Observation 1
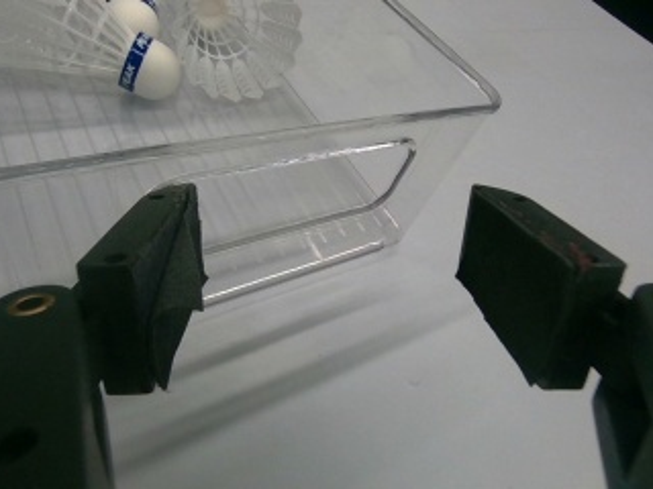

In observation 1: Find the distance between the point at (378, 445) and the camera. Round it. 0.14 m
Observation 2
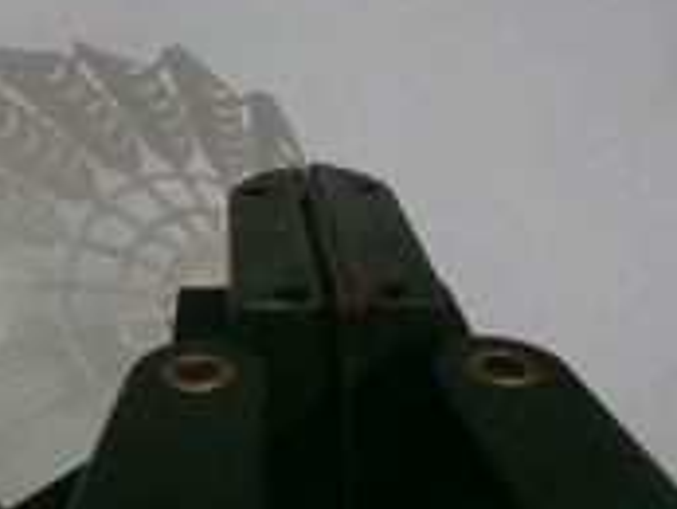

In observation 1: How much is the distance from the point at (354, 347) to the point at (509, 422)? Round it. 0.06 m
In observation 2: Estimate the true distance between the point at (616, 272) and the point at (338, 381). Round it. 0.18 m
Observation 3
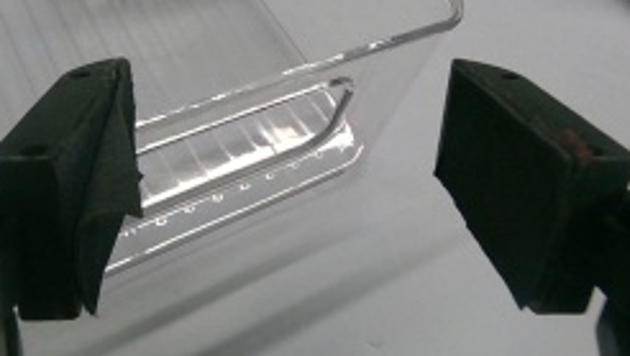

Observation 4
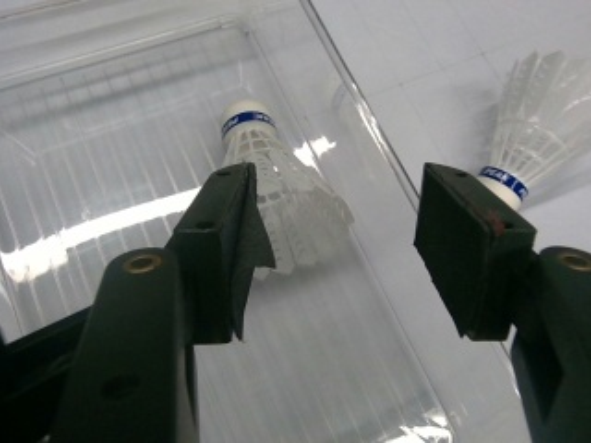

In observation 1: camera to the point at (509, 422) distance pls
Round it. 0.16 m
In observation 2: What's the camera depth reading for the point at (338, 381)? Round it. 0.09 m
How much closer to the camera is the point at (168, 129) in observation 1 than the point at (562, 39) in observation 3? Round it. 0.07 m
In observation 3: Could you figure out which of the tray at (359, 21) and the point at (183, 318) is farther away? The tray at (359, 21)
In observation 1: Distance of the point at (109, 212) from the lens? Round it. 0.09 m
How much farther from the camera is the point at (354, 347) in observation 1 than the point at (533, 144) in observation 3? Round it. 0.07 m
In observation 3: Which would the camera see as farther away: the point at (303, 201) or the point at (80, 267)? The point at (303, 201)
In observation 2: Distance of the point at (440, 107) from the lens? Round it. 0.25 m
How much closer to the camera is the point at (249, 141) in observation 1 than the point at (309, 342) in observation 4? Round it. 0.08 m
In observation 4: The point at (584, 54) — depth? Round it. 0.25 m
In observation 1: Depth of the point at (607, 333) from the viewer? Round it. 0.08 m
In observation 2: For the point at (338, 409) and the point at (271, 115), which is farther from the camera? The point at (271, 115)
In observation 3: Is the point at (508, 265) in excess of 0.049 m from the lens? Yes
